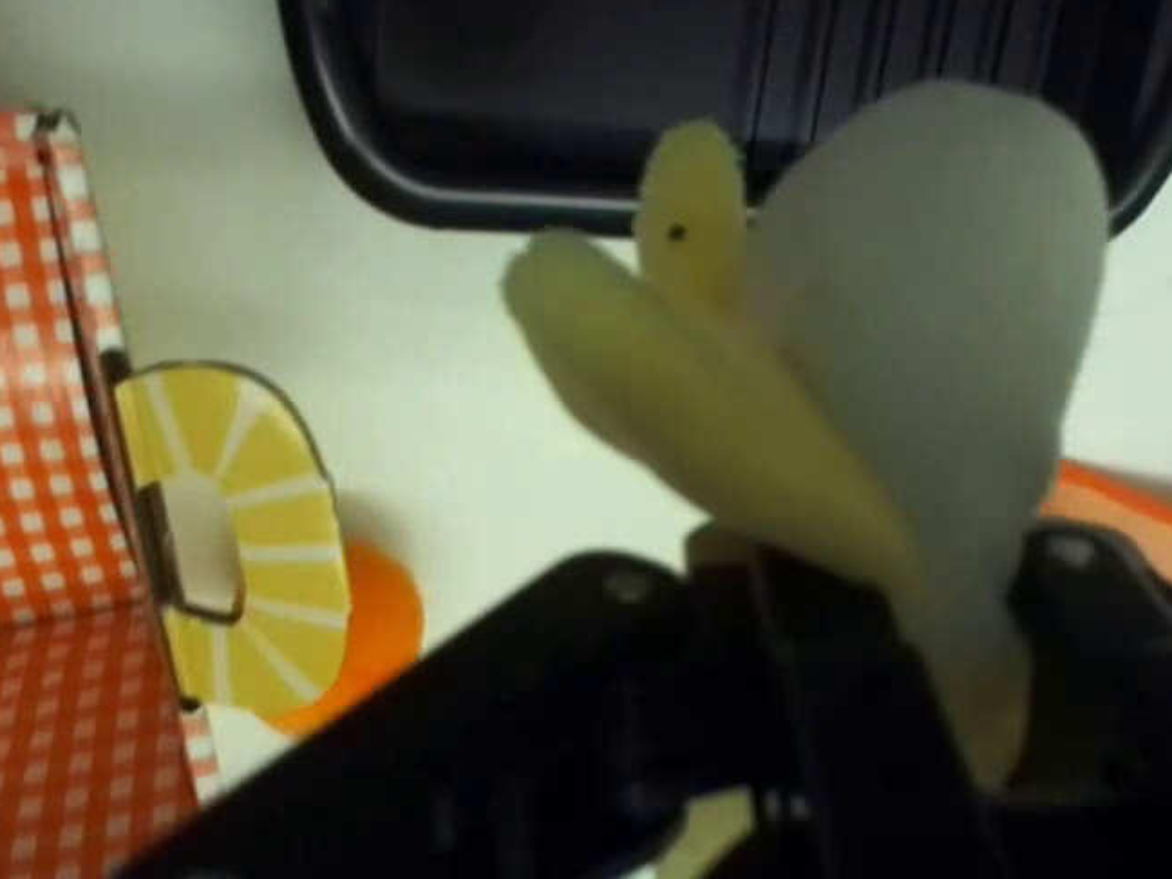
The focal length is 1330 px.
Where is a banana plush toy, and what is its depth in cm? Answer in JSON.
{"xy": [831, 353], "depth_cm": 13.3}
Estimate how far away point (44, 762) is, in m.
0.333
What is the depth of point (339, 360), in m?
0.374
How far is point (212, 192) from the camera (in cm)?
35.1
